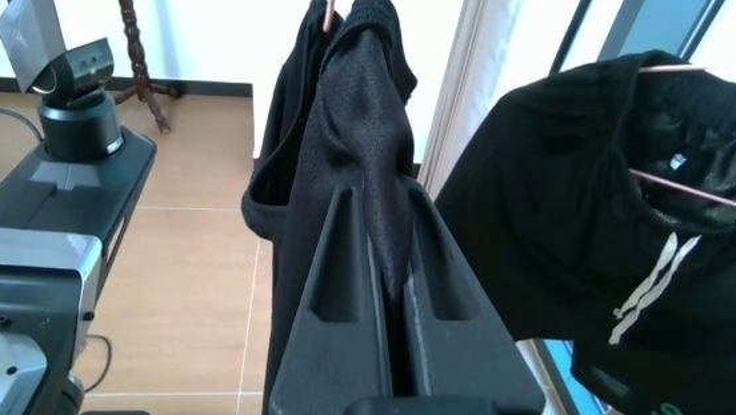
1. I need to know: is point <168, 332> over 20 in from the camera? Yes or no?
Yes.
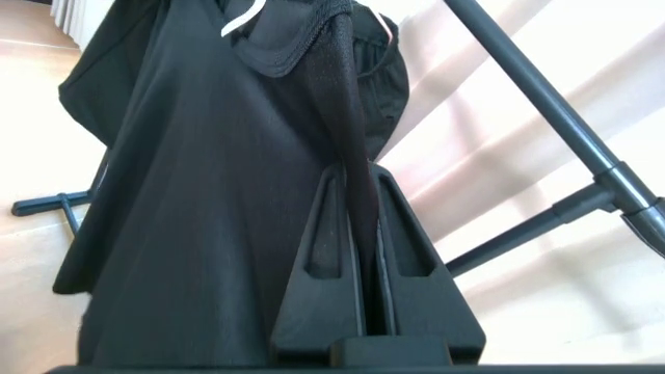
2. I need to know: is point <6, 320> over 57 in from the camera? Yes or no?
No.
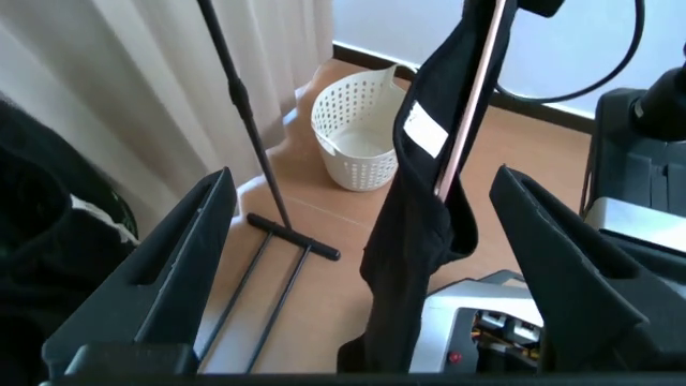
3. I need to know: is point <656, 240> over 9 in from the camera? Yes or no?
Yes.
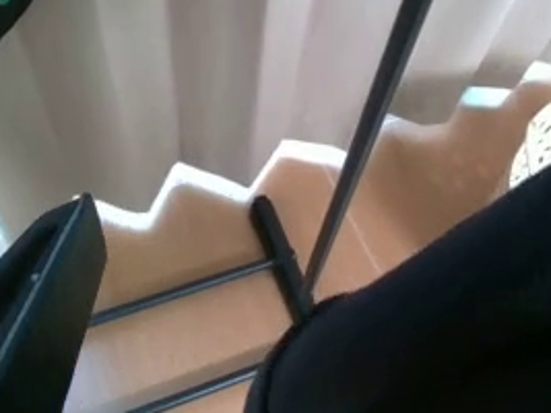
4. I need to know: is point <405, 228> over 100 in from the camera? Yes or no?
No.
